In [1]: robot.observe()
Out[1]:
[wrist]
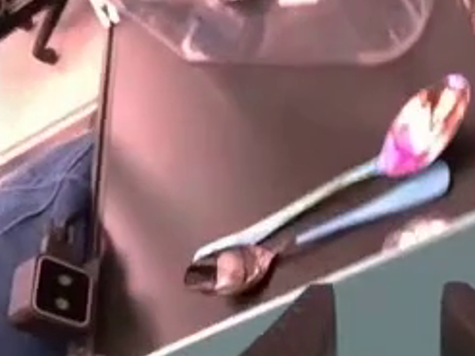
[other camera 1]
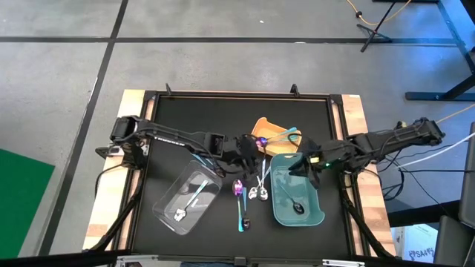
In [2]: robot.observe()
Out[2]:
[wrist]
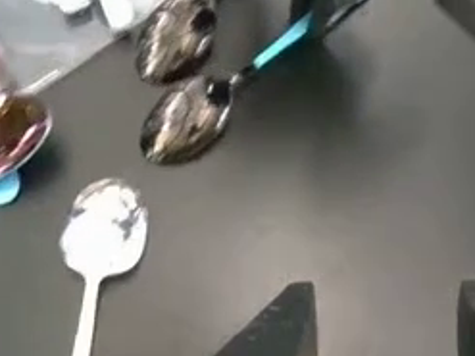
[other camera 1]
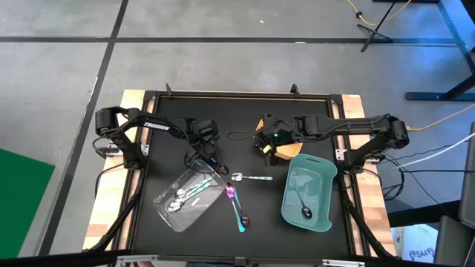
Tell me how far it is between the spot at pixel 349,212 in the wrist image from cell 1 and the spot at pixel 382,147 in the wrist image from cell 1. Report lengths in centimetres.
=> 4.6 cm
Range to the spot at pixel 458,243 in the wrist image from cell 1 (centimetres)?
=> 20.1 cm
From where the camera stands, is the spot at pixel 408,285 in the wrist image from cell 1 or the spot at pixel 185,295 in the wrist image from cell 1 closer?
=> The spot at pixel 408,285 in the wrist image from cell 1
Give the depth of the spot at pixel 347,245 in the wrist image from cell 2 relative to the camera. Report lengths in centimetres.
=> 32.6 cm
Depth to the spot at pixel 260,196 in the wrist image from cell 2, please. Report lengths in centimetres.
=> 33.2 cm
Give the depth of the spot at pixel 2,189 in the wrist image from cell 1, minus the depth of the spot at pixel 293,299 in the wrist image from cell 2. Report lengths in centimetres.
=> 44.5 cm
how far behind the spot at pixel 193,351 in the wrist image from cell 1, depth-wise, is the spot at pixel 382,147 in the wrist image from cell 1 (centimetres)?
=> 14.4 cm
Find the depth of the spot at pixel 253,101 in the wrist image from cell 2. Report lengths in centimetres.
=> 35.3 cm
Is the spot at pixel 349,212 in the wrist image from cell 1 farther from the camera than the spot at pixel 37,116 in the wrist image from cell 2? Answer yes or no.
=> Yes
